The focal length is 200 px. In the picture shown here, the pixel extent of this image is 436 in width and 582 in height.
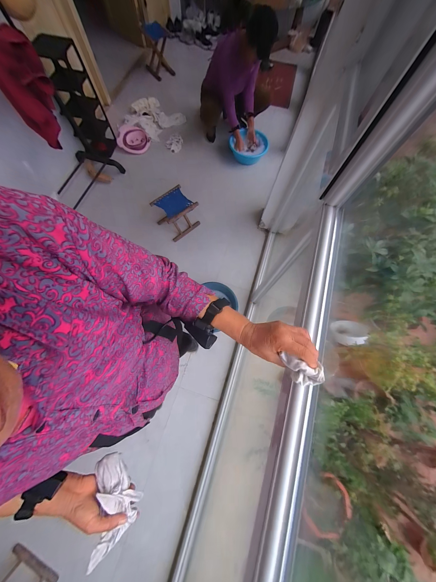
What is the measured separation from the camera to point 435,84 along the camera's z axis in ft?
0.922

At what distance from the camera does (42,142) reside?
1.639m

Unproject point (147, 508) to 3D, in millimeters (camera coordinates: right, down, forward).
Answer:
(-445, 1376, 1245)

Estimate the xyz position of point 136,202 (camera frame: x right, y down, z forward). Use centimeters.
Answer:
(-71.2, -77.9, 172.7)

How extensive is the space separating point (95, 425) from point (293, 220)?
1756 mm

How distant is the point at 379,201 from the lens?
3.748 feet

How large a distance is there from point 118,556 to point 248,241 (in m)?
2.452

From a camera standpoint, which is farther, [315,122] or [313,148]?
[313,148]

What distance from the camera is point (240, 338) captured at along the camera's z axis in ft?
1.262

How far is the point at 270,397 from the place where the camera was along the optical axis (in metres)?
1.271

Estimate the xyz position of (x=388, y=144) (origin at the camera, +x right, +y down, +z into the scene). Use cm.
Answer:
(31.9, -27.2, 36.7)

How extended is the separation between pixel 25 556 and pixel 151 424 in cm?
90.5

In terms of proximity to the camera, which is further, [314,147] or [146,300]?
[314,147]

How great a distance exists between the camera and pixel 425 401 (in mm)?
1240

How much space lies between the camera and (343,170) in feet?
1.531

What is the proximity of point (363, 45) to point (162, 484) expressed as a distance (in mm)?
2398

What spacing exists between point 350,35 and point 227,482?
2227 millimetres

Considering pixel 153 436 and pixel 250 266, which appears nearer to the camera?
pixel 153 436

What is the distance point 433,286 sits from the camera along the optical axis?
0.950m

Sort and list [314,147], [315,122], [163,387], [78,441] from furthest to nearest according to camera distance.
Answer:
[314,147] → [315,122] → [163,387] → [78,441]

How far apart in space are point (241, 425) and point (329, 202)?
4.736ft

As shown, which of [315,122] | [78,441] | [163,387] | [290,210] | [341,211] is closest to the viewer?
[78,441]

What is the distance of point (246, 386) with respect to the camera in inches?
52.21
